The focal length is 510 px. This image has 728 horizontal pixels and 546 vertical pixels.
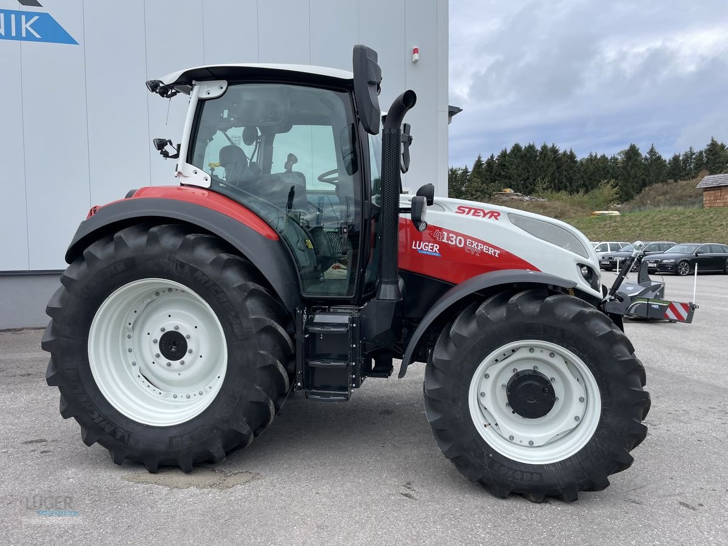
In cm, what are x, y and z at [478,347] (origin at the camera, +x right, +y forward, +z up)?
(64, 286, -42)

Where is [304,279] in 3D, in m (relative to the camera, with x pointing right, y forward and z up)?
(-0.39, 3.33, -0.05)

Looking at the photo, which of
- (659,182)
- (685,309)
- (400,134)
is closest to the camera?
(400,134)

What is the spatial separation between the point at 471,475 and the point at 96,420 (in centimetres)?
228

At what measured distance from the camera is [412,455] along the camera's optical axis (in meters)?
3.38

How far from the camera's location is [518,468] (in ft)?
9.24

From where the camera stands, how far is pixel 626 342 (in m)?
2.79

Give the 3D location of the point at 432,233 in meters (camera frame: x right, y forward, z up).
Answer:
(0.46, 3.37, 0.26)

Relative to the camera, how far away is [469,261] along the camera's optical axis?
3316 millimetres

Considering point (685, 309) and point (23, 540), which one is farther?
point (685, 309)

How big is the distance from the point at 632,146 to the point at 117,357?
275 feet

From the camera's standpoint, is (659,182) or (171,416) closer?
(171,416)

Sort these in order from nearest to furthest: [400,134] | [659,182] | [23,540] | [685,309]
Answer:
[23,540] → [400,134] → [685,309] → [659,182]

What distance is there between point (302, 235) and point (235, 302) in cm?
63

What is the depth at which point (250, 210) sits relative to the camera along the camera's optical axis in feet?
10.9

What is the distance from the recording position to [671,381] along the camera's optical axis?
17.5ft

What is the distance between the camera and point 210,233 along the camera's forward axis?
128 inches

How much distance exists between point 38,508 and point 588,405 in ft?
9.93

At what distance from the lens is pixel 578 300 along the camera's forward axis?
284 centimetres

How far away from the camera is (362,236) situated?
129 inches

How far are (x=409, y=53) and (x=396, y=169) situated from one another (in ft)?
20.5

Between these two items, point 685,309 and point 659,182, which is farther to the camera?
point 659,182

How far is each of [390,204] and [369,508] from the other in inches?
67.6
